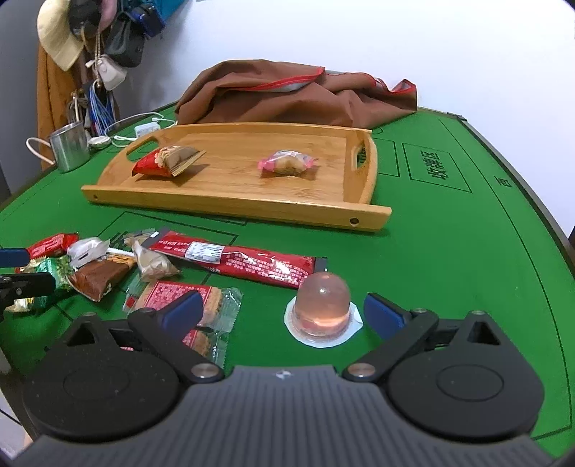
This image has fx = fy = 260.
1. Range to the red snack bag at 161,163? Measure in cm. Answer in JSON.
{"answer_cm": 30.1}
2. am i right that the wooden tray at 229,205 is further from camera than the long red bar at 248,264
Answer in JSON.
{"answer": true}
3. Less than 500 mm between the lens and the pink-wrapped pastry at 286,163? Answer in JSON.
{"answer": true}
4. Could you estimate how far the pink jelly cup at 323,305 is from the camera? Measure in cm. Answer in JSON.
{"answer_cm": 14.4}
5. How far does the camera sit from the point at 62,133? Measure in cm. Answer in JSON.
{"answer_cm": 37.8}
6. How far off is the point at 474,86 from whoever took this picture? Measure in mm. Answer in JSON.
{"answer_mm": 613}
